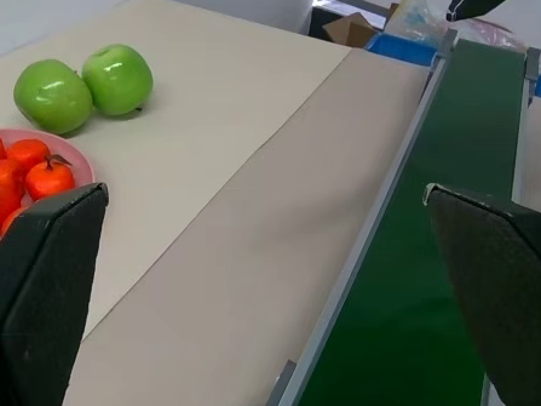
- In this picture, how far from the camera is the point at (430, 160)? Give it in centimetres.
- 39.2 centimetres
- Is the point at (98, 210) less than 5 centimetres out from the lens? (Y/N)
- N
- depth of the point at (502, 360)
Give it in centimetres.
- 8.3 centimetres
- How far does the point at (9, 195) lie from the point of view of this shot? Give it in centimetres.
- 36.7 centimetres
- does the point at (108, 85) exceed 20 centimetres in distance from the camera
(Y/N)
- Y
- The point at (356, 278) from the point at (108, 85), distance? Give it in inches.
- 13.5 inches
